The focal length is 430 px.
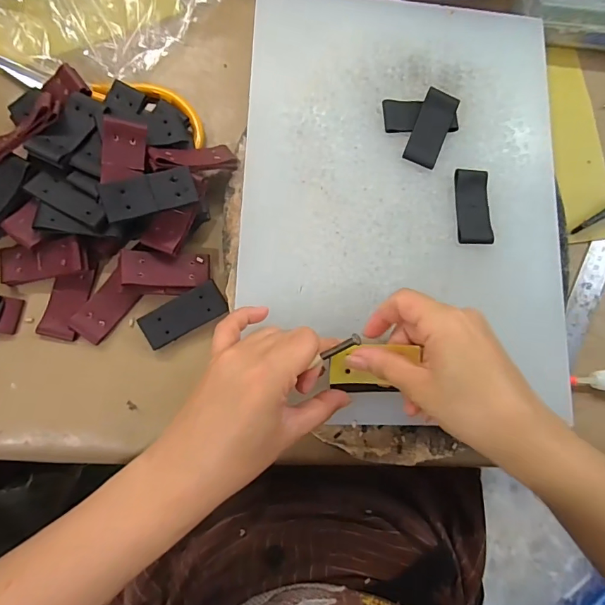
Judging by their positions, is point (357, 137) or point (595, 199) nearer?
point (357, 137)

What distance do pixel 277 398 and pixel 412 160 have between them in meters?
0.215

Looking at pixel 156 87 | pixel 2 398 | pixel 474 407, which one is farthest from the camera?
pixel 156 87

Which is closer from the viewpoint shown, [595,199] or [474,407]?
[474,407]

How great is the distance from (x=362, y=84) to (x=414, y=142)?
0.213ft

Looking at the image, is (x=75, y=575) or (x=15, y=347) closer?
(x=75, y=575)

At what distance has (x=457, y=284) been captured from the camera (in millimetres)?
318

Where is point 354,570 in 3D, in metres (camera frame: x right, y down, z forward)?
(0.040, 0.202, 0.321)

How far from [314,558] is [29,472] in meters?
0.600

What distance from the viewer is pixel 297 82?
336 mm

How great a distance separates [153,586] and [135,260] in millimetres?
279

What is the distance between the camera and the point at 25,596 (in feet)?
0.765

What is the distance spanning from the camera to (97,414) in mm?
323

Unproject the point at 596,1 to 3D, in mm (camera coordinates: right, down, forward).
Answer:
(256, -262, 349)

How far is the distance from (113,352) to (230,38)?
28.3cm

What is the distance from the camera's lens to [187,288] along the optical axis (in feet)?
1.084

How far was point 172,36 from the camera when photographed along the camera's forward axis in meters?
0.367

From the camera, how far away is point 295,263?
31.6cm

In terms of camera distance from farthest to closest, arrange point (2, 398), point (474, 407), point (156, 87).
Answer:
point (156, 87) > point (2, 398) > point (474, 407)

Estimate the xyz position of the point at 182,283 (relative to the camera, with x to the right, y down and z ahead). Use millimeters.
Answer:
(-89, -15, 330)

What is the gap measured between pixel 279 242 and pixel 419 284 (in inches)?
4.35

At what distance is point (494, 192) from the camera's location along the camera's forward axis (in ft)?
1.082

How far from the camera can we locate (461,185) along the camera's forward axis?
1.072 feet
